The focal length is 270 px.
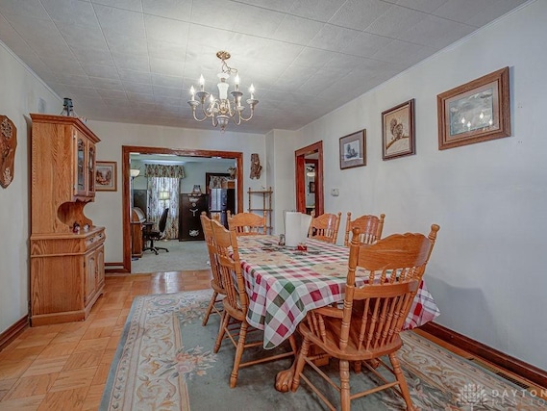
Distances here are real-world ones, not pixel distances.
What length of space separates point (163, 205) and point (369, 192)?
22.2 feet

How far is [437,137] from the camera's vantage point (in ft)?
8.06

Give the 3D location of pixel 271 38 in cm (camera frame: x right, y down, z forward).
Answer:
(-2, -131, 215)

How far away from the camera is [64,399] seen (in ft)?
4.92

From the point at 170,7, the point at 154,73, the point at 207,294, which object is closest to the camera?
the point at 170,7

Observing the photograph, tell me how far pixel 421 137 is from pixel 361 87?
0.97 meters

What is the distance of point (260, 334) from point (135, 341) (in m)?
1.01

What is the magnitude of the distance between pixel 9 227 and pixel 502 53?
4.04 metres

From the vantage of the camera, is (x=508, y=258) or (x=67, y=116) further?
(x=67, y=116)

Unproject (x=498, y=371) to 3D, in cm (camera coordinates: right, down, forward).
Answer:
(149, 110, 188)

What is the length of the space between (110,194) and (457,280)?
15.1 feet

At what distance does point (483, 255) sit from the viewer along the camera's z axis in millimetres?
2103

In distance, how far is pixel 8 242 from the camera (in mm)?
2201

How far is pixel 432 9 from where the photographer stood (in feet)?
6.16

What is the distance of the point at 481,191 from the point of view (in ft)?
6.96

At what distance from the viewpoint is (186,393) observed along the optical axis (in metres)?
1.57

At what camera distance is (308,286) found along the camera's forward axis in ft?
4.31

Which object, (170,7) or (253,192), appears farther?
(253,192)

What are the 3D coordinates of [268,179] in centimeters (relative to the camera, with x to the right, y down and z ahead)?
(-10, -49, 519)

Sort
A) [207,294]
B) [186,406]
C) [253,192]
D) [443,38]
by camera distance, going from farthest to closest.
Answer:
[253,192] > [207,294] > [443,38] > [186,406]

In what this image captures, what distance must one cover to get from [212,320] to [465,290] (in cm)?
217

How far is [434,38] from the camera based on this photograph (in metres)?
2.22
